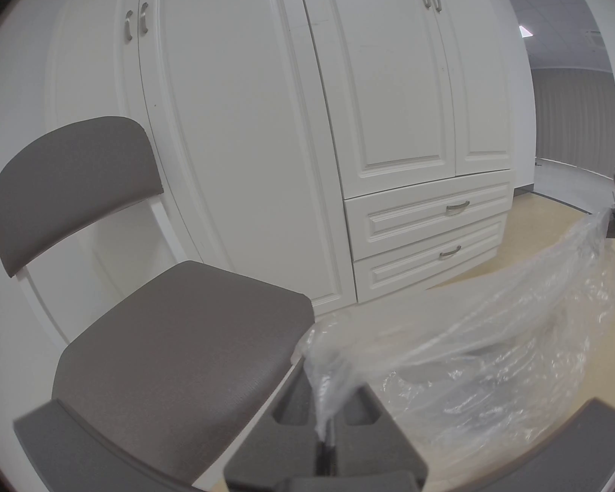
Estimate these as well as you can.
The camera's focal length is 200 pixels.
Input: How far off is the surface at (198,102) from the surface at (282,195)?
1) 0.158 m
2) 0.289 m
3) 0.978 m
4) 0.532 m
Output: 2
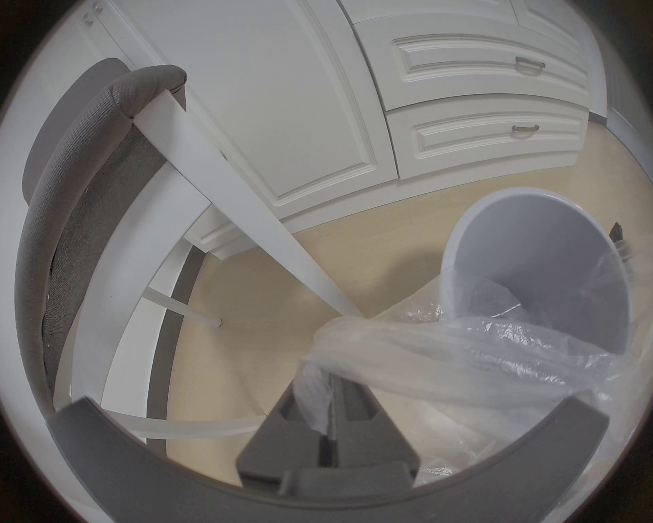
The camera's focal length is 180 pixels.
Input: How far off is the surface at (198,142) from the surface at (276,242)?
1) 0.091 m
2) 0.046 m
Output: 1
